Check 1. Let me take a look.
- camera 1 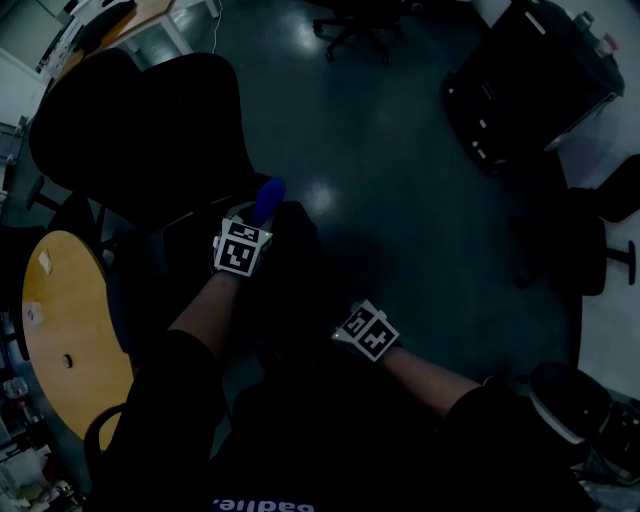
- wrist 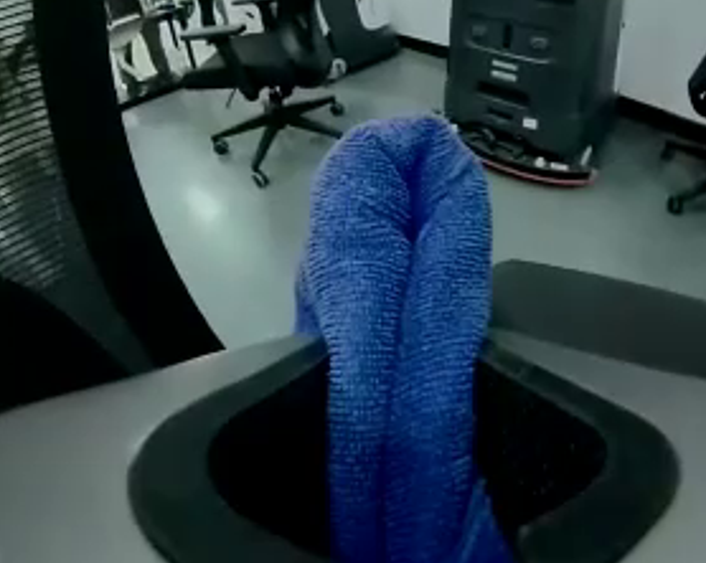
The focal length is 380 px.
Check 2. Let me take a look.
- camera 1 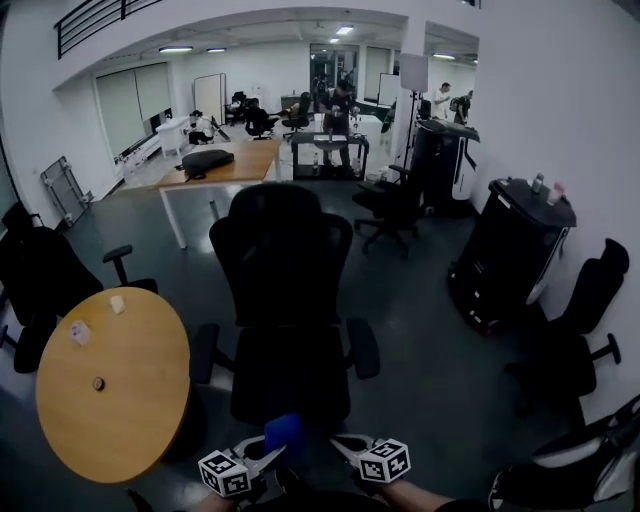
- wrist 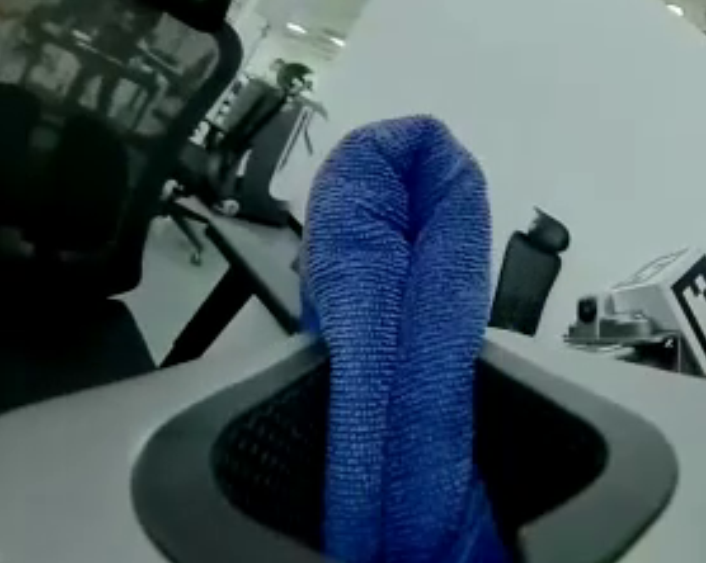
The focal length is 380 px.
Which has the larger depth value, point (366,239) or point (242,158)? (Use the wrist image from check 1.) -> point (242,158)
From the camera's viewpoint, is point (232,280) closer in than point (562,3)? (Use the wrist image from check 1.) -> no
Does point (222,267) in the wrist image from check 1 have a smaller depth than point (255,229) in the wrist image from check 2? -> yes
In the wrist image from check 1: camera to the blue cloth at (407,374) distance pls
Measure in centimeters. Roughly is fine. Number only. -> 10
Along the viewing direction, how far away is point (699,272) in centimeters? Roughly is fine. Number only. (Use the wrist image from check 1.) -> 96
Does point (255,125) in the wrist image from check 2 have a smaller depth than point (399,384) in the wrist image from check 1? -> no
